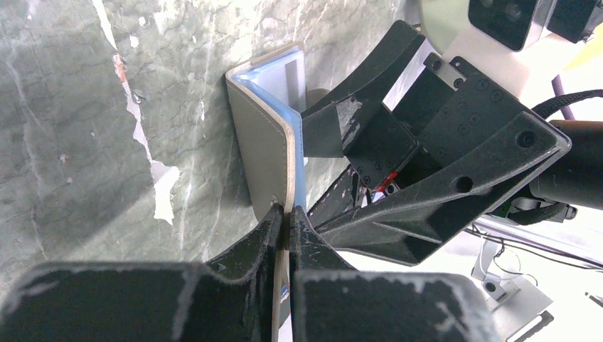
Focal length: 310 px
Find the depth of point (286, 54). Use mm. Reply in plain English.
Roughly 204 millimeters.
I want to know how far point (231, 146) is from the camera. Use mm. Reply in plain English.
It's 192 millimeters away.
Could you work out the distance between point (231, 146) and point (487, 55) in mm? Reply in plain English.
approx 161 millimeters
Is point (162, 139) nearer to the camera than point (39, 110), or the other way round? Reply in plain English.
Point (39, 110).
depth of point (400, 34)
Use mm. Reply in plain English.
Somewhere near 192 millimeters.
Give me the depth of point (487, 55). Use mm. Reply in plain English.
The depth is 176 millimeters.
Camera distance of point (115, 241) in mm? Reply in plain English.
Around 140 millimeters.
